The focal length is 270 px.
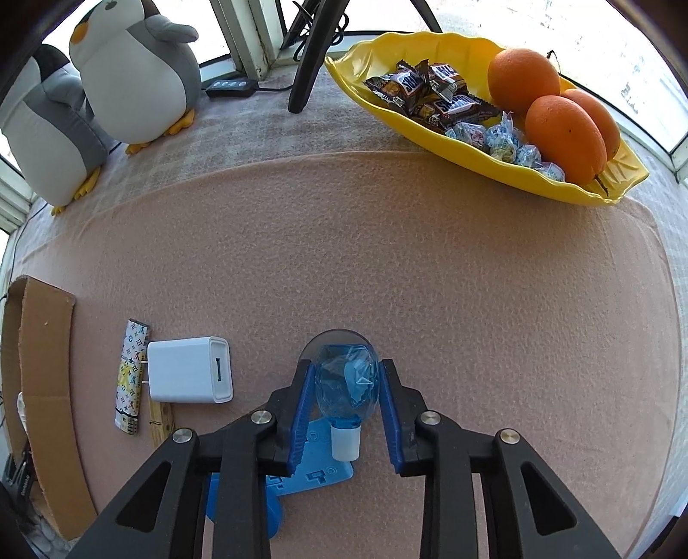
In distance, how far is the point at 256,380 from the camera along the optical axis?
134 millimetres

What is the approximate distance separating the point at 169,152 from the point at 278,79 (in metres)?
0.136

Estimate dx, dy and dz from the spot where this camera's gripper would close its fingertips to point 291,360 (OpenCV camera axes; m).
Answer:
(-0.029, -0.004, 0.006)

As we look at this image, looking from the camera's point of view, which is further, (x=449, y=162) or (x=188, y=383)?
(x=449, y=162)

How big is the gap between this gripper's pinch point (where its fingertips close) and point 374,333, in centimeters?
2.4

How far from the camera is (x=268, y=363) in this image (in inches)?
5.35

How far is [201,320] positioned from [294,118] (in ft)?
0.578

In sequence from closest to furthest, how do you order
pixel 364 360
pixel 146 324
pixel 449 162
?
pixel 364 360
pixel 146 324
pixel 449 162

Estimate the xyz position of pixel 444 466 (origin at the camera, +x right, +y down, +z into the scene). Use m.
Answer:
(0.026, 0.044, 0.056)

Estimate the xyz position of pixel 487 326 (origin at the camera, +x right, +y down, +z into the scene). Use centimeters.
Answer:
(7.9, 1.5, 13.2)

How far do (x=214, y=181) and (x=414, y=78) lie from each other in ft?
0.568

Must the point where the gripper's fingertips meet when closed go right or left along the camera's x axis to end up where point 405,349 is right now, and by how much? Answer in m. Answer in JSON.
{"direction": "right", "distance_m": 0.030}

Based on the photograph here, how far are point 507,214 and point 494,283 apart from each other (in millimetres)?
53

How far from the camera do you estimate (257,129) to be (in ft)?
0.609

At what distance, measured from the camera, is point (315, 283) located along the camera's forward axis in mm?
145

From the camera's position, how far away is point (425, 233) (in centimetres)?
14.8

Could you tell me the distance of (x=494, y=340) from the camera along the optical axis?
130mm

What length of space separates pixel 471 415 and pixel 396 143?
186 mm

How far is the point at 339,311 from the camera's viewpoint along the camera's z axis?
5.53 inches

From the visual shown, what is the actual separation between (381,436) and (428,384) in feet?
0.119

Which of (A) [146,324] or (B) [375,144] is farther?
(B) [375,144]

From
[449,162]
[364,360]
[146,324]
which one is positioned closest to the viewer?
[364,360]

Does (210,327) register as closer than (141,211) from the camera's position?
Yes

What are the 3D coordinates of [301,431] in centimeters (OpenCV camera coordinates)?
(-1.4, 4.3, 7.7)

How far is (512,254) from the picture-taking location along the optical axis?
0.142m

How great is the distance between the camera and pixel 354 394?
0.106 m

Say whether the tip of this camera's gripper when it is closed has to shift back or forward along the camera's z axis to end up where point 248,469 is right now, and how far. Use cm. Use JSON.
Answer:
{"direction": "back", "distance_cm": 7.4}
